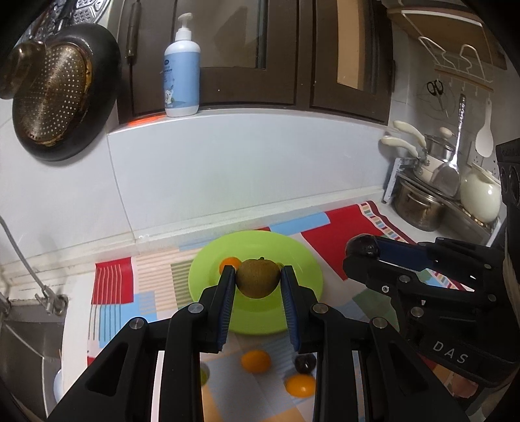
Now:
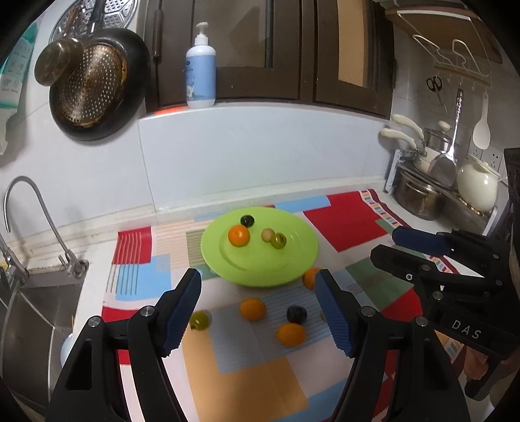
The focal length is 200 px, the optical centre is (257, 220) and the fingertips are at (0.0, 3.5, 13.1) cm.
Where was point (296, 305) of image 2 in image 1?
[305, 354]
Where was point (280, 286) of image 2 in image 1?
[284, 331]
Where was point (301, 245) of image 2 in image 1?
[303, 275]
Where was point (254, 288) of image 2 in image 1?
[255, 335]
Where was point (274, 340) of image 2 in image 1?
[282, 393]
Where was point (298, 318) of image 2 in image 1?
[307, 368]
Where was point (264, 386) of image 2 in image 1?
out of view
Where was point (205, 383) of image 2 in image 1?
out of view
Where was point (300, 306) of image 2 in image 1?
[309, 354]
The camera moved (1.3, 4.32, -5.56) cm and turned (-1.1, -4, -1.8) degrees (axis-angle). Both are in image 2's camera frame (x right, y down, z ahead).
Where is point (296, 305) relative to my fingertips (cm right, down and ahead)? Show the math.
In image 1: (305, 354)
Lens distortion: too large to triangulate
Estimated depth: about 25.1 cm
Right of the camera: about 5.3 cm
Down from the camera: about 11.7 cm
From the fingertips = (right, down, depth) - fingertips = (5.3, 11.7, 25.1) - (0.0, 3.5, 13.1) = (5.3, 8.2, 12.0) cm
Is that point where the fingertips would close? no
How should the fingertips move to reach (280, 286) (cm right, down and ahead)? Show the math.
In image 1: (284, 331)
Lens distortion: too large to triangulate
Estimated depth: about 30.7 cm
Right of the camera: about 3.6 cm
Down from the camera: about 10.6 cm
From the fingertips = (right, down, depth) - fingertips = (3.6, 10.6, 30.7) - (0.0, 3.5, 13.1) = (3.6, 7.1, 17.6) cm
Is that point where the fingertips would close? no
